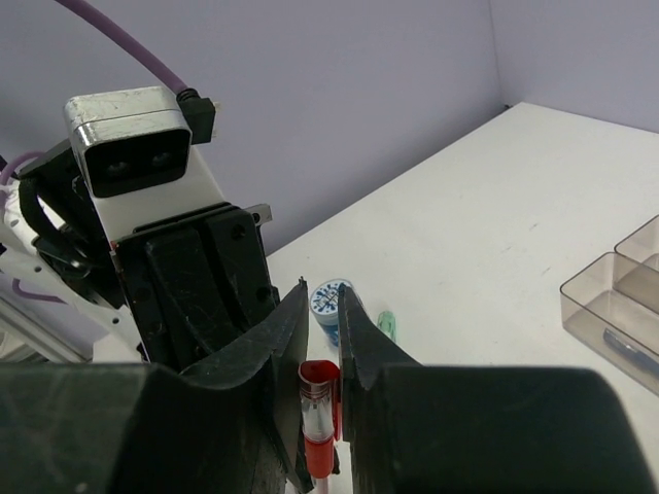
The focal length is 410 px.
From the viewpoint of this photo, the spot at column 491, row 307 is 20 in away.
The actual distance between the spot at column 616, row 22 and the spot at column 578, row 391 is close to 30 in.
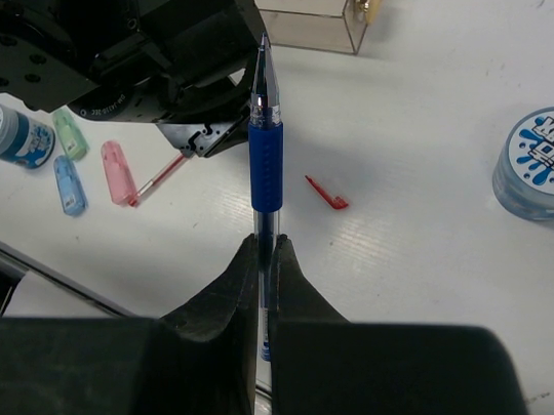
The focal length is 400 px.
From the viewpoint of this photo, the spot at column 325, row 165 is 15 in away.
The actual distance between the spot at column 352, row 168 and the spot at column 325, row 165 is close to 1 in.
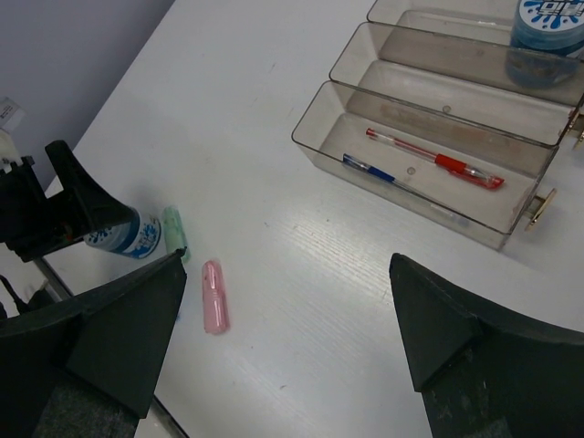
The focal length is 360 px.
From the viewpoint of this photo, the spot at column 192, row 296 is 17 in away.
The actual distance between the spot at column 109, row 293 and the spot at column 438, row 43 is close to 15 in.
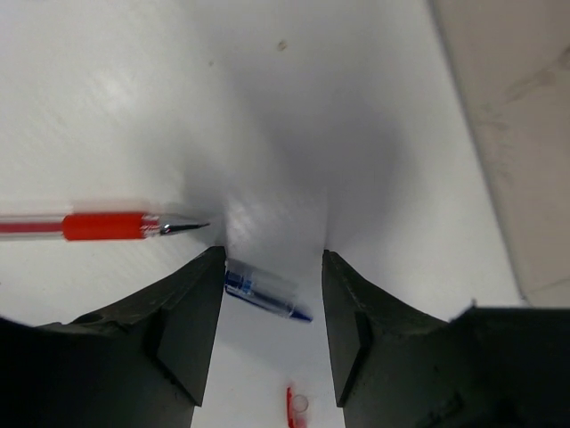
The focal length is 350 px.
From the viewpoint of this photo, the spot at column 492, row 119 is 5 in away.
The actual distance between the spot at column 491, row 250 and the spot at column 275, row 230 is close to 4 in.
